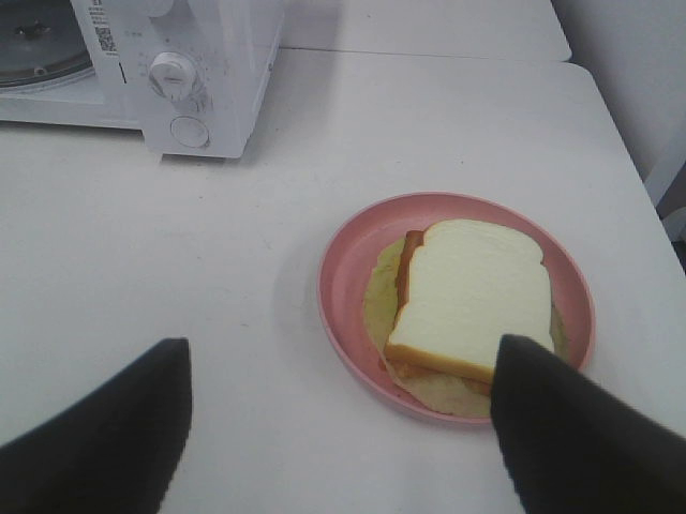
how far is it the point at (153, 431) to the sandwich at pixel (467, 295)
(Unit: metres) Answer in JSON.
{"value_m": 0.313}
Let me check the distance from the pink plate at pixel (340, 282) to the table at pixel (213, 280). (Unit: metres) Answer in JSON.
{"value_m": 0.106}
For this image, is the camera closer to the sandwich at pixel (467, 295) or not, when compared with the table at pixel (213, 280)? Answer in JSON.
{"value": true}
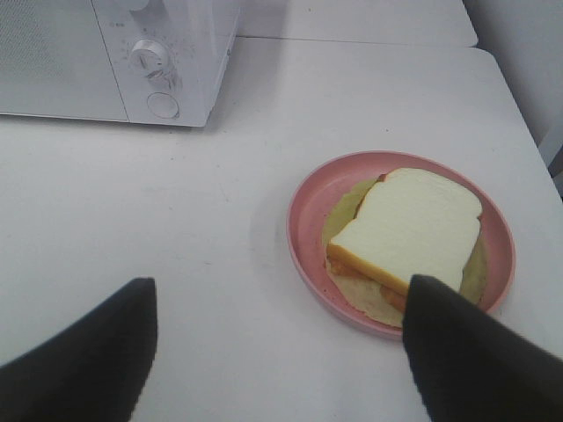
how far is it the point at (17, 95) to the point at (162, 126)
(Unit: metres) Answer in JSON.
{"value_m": 0.163}
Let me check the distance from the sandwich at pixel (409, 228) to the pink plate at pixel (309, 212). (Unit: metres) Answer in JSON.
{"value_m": 0.105}
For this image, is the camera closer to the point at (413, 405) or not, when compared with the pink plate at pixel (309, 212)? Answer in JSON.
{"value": true}
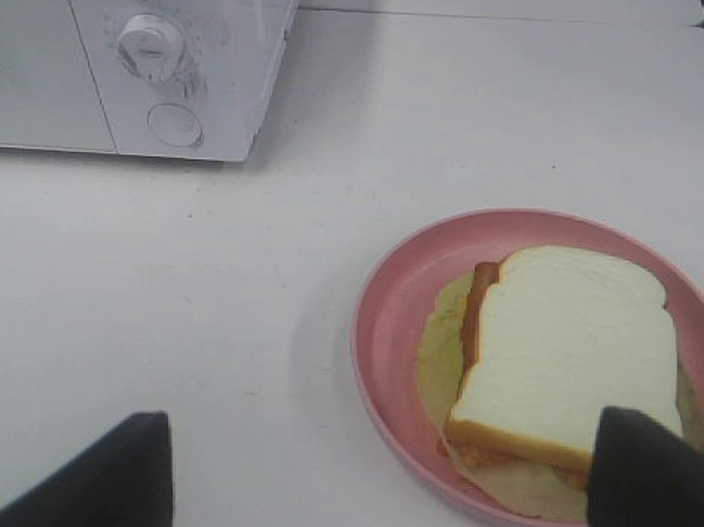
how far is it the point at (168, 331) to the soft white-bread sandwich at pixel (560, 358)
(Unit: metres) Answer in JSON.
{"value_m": 0.228}
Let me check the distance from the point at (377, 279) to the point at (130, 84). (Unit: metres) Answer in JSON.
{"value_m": 0.207}
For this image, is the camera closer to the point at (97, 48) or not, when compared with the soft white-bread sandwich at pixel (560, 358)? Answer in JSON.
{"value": false}
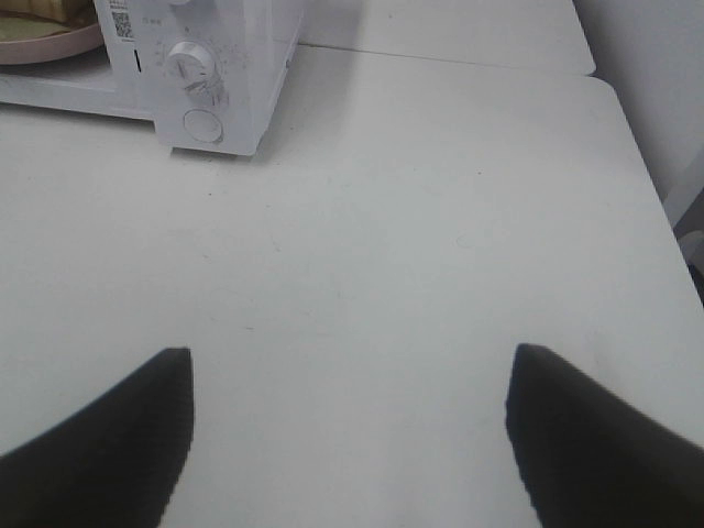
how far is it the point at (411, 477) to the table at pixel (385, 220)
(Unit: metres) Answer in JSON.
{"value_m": 0.228}
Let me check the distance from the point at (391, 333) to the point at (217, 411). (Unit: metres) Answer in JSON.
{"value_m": 0.136}
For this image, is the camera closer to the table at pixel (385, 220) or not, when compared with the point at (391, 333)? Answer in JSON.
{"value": false}
